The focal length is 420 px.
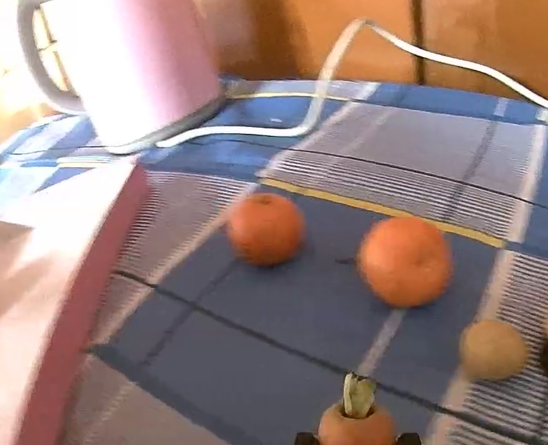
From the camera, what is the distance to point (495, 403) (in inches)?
5.32

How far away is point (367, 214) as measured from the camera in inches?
9.64

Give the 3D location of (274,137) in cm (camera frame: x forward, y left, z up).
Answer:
(35.3, 0.2, 7.3)

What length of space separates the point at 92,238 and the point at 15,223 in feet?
0.61

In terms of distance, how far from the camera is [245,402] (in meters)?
0.16

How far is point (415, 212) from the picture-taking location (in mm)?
238

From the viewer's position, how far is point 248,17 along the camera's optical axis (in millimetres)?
496

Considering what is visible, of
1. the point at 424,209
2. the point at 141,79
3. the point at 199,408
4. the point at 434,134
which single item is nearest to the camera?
the point at 199,408

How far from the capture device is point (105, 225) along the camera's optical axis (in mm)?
255

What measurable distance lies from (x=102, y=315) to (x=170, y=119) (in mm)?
241

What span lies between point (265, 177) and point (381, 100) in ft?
0.52

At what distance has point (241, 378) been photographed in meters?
0.17

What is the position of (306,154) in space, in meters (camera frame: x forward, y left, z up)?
(0.318, -0.023, 0.052)

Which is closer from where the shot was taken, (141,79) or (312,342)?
(312,342)

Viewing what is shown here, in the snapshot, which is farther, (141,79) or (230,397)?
(141,79)

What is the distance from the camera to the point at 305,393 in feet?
0.52

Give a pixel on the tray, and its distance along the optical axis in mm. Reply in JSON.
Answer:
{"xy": [93, 281], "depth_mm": 231}

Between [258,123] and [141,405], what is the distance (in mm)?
283
